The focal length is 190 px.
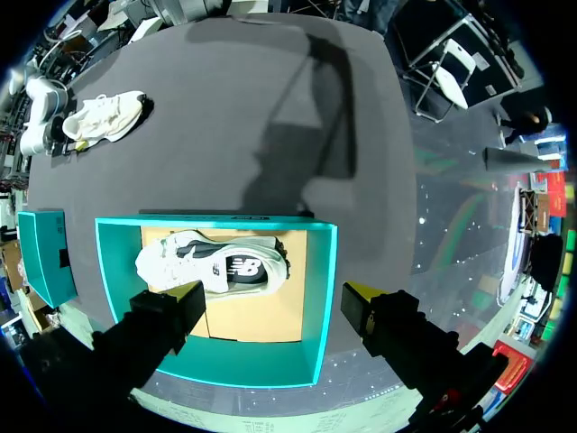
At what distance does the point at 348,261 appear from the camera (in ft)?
1.237

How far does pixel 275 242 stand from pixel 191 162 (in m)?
0.228

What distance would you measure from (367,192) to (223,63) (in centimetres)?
45.0

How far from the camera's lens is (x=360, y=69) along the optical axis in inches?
14.07

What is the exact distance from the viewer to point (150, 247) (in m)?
0.278

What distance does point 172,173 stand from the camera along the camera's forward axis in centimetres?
34.0

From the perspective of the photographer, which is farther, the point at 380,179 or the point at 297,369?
the point at 380,179

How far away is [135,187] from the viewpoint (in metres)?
0.333

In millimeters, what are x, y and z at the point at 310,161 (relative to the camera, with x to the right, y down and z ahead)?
(56, -105, 361)

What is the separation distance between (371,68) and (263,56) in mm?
290

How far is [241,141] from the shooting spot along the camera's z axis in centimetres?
34.8

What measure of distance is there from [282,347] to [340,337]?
0.148 meters

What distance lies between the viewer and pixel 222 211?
1.154ft

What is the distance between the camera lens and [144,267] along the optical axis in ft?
0.884

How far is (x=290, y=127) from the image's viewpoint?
0.354 m

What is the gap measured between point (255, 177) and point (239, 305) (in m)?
0.260

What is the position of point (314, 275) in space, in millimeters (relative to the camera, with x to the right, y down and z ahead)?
(54, 100, 305)

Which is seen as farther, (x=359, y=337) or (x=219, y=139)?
(x=359, y=337)

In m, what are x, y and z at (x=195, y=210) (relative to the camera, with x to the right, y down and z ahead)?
(-0.169, -0.010, 0.347)

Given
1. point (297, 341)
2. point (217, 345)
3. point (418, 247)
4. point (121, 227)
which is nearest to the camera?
point (121, 227)

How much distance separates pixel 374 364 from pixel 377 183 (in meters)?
1.541

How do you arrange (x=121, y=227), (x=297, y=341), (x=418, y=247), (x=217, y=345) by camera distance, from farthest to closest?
(x=418, y=247) → (x=297, y=341) → (x=217, y=345) → (x=121, y=227)

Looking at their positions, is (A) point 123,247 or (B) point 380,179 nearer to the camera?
(A) point 123,247
